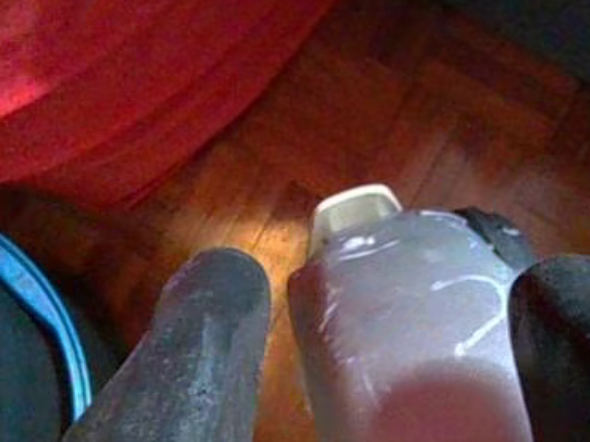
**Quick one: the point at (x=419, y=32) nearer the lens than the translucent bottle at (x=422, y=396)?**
No.

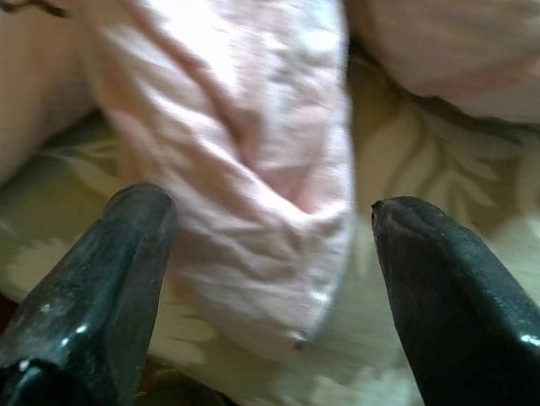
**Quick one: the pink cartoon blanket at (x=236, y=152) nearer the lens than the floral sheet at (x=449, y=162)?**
Yes.

